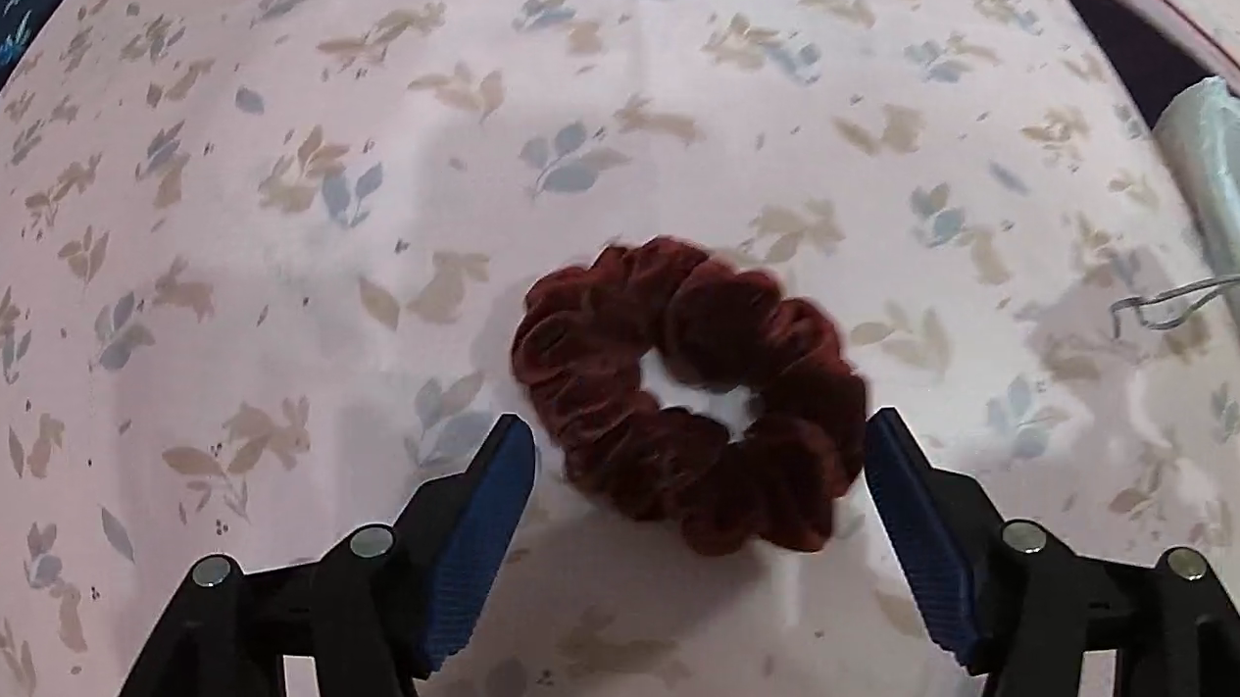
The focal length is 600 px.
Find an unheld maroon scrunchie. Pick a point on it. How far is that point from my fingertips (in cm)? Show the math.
Where the fingertips would meet: pixel (694, 416), depth ≈ 13.1 cm
Unheld maroon scrunchie: pixel (722, 327), depth ≈ 13.6 cm
Forward = object depth - fingertip depth = 13.6 - 13.1 = 0.5 cm
Right of the fingertips ≈ 0.7 cm
Down from the fingertips ≈ -1.9 cm
Distance = sqrt(forward^2 + right^2 + down^2) = sqrt(0.5^2 + 0.7^2 + (-1.9)^2) = 2.1 cm
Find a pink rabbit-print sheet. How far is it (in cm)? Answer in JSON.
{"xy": [249, 226], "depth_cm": 15.0}
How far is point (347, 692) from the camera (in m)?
0.044
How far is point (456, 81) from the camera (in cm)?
18.8
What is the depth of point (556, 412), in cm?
12.6
